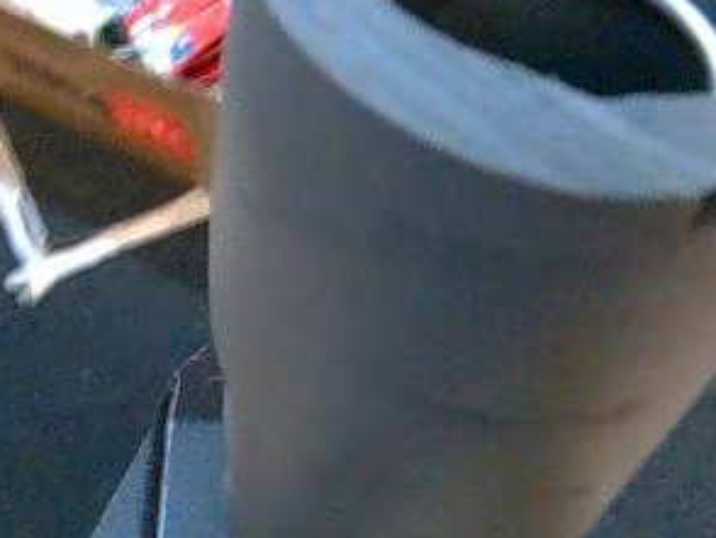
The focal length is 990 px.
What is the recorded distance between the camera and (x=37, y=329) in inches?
35.94

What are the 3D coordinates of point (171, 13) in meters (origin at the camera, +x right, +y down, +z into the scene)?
(-0.178, -0.243, 0.926)

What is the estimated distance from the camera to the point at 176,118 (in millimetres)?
874

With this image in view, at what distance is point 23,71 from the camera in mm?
979

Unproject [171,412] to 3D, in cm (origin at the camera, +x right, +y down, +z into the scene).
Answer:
(-1.5, 1.1, 7.7)

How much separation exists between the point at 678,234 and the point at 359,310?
17mm

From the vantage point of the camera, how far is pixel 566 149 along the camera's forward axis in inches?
1.97

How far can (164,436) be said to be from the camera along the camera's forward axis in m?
0.077

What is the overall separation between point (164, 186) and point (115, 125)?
7.8cm

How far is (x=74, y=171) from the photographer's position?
3.282 feet

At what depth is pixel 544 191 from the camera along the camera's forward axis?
0.164 ft

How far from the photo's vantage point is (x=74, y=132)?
3.360 feet

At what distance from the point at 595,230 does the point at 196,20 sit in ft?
2.976

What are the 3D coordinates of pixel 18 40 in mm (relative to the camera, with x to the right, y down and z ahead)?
(-327, -220, 919)

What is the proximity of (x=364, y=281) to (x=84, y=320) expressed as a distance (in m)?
0.900

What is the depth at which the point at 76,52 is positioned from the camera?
873 millimetres
